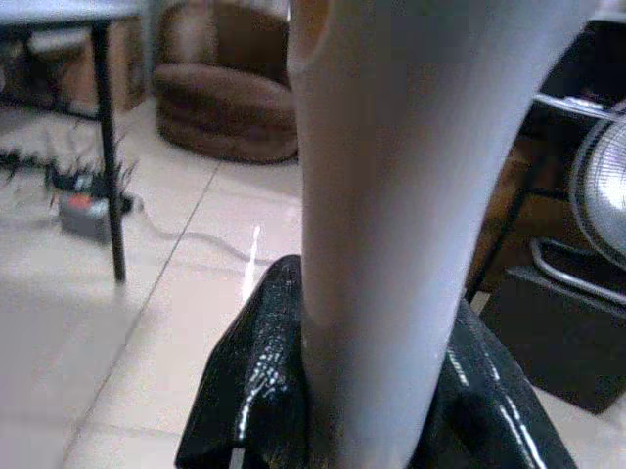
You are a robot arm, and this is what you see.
Find the depth of the surface at (104, 343). [inches] Digits only. 33.5
What's the depth of the white handle at (380, 196) in this frame (inches)? Digits only. 2.0
Calculate the distance from the surface at (601, 193) to the white handle at (380, 196). [inches] Digits only. 39.7
Let me check the distance from the surface at (111, 375) to the surface at (327, 379). [inches] Digits only. 35.1
Which sits closer to the camera, the surface at (327, 379) or the surface at (111, 375), in this frame? surface at (327, 379)
In this photo, does the surface at (161, 306) lie less than 69 inches from the point the shot was taken from? (yes/no) Yes
How much distance separates the camera from the surface at (102, 452) (inches)? Digits only. 27.2
Could you tell me how far apart the surface at (104, 343) and the surface at (161, 306) really are (inches)? Digits only. 5.9
